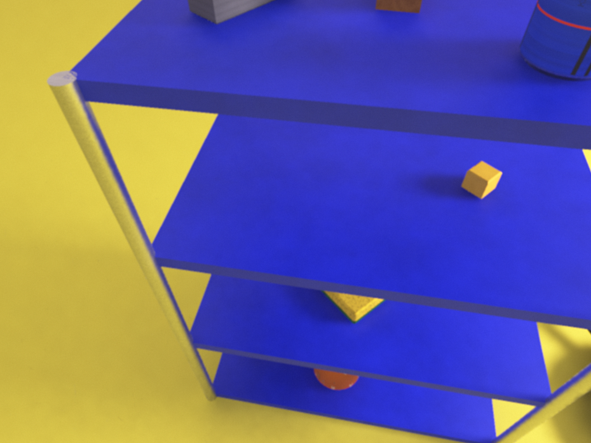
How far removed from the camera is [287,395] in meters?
0.648

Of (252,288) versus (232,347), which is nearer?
(232,347)

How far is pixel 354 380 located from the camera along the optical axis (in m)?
0.644

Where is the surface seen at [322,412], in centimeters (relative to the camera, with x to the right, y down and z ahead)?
(4.1, 28.6, 63.0)

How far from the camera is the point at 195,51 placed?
0.273 meters

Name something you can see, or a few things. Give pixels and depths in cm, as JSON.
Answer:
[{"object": "block", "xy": [481, 179], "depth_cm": 41.4}]

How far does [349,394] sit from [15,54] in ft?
4.916

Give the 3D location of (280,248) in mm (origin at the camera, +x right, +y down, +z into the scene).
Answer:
(-14, 25, 390)

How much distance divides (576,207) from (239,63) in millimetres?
359

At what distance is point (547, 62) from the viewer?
0.240 meters

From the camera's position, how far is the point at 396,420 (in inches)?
24.49

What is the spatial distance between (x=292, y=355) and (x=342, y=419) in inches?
8.02

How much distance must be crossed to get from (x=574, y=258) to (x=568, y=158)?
14.4cm

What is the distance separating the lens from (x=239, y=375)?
66.9 centimetres

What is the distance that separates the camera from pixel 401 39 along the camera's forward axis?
10.99 inches

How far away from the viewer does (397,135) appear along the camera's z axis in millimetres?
498

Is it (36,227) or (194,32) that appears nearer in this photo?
(194,32)
